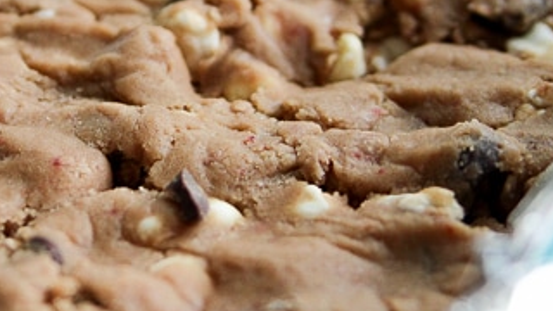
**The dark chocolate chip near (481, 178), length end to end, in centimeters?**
Estimated 1.2 centimeters.

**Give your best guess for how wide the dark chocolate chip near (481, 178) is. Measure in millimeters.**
8 millimeters or so.

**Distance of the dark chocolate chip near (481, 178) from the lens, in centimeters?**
I'd say 29.3 centimeters.

